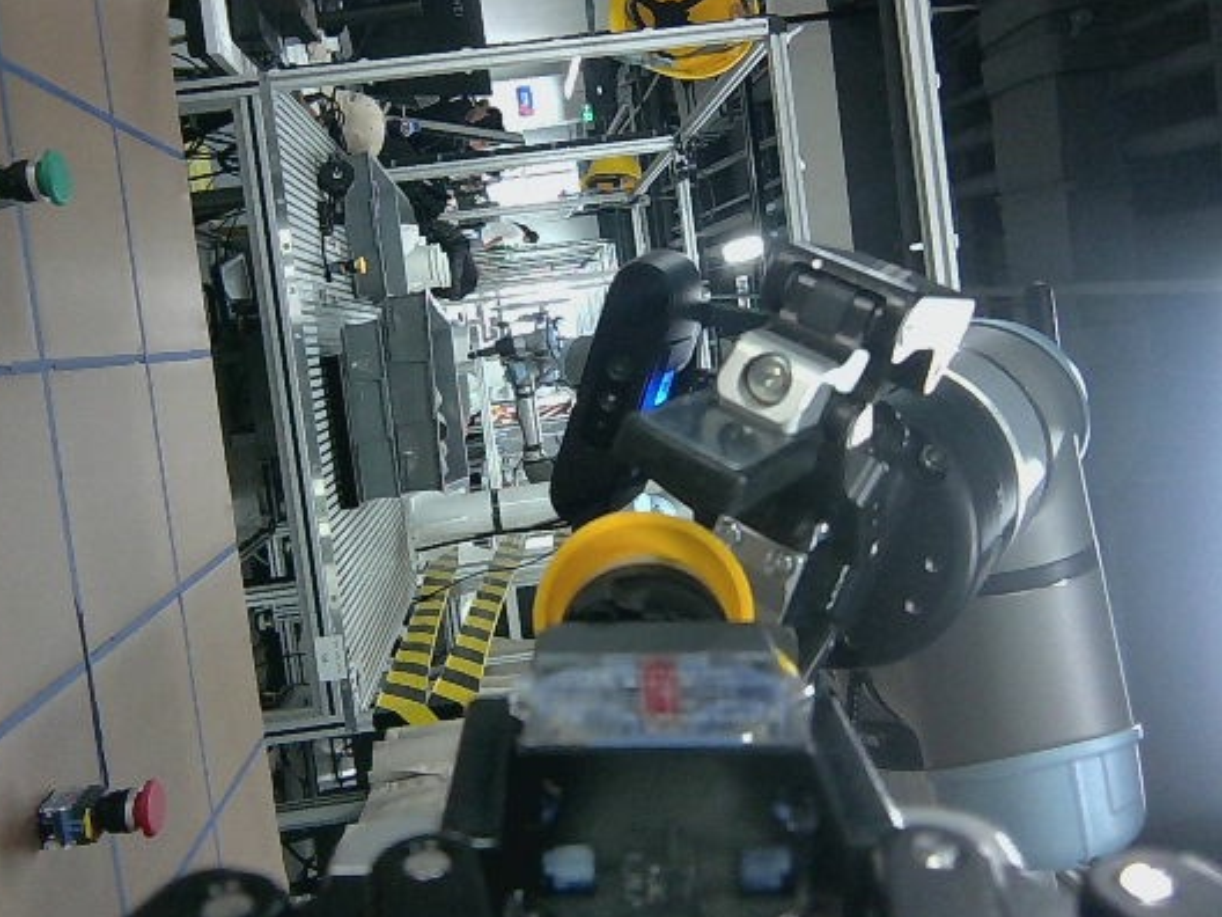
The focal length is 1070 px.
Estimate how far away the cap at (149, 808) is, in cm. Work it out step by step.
Real size ≈ 4.0 cm
Endpoints: (149, 779), (149, 837)
Size in pixels = 837 − 779 = 58 px
Depth = focal length × real size / size in pixels = 1070 × 4.0 / 58 = 73.8 cm
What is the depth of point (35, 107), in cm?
89.9
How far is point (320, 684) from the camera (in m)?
1.976
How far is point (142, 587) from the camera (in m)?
1.006
